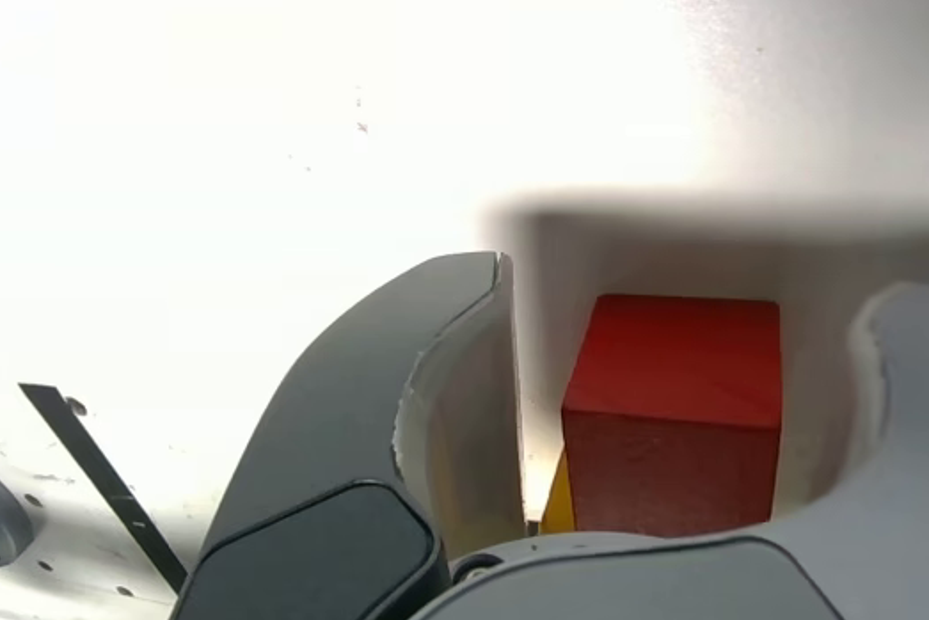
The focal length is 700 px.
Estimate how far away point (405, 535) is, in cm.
7.0
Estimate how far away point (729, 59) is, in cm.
12.5
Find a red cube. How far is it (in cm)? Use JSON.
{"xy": [674, 395], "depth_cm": 12.8}
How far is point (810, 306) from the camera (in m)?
0.15
